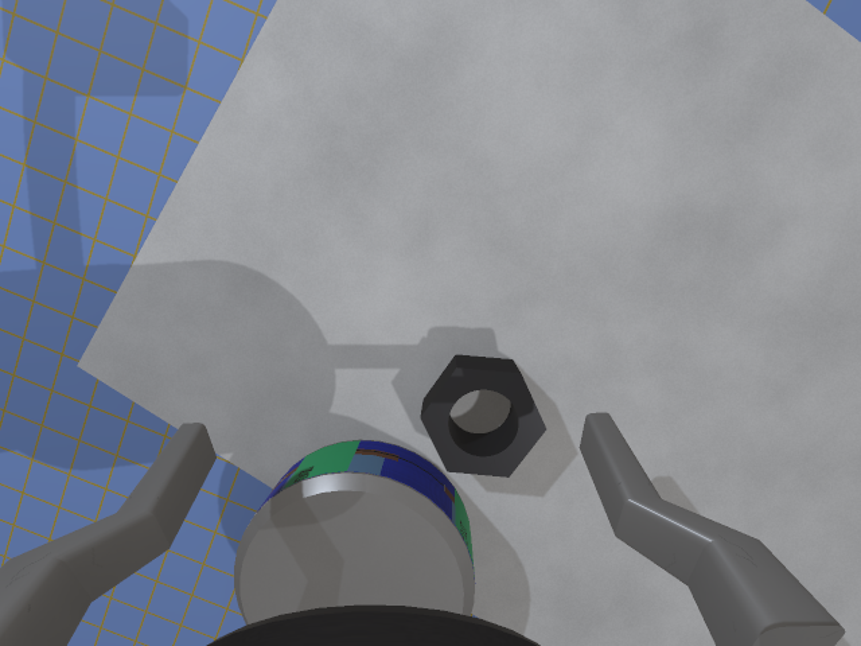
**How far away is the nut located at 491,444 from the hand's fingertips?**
About 0.051 metres.

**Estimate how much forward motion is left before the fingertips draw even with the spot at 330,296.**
0.059 metres in the pointing direction.

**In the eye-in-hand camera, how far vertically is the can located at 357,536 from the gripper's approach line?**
0.042 metres down.

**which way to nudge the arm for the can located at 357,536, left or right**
Left, judging by the image.

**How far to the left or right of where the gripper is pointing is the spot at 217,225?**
About 0.070 metres to the left, I think.

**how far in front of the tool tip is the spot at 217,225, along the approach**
0.071 metres.

